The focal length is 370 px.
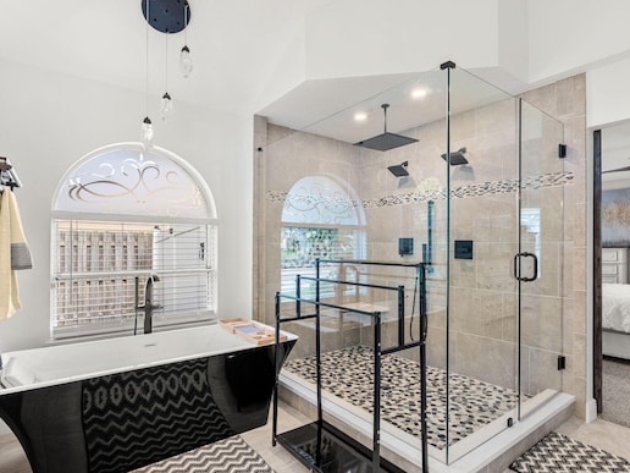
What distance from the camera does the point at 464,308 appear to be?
2529 mm

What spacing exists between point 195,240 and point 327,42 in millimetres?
1992

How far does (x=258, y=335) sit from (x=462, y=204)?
5.75 ft

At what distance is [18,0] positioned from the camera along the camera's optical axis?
7.19 feet

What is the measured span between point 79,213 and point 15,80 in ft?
3.19

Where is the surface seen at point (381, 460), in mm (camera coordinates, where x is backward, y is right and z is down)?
(-2143, 385, 1301)

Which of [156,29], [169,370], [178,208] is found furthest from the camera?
[178,208]

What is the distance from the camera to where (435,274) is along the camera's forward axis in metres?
2.13

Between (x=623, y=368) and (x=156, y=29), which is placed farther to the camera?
(x=623, y=368)

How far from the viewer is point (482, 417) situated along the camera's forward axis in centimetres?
230

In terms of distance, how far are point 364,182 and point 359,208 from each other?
0.21 metres

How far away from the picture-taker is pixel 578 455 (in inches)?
90.1

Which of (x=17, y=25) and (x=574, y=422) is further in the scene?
(x=574, y=422)

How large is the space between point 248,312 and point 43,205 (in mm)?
1841

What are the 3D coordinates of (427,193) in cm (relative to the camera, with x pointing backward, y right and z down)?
(-258, 77, -29)

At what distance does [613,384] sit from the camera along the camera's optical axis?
3.47 meters

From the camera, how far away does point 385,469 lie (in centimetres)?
205

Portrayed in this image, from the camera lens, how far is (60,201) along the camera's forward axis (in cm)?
275

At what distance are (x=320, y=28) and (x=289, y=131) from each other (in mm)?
1199

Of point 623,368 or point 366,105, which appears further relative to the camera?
point 623,368

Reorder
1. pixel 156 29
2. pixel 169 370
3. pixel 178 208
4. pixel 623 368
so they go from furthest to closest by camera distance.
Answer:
pixel 623 368 → pixel 178 208 → pixel 156 29 → pixel 169 370

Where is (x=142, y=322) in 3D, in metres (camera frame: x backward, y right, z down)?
(-3.06, -1.45, 0.72)

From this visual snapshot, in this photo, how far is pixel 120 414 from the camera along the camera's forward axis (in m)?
2.05
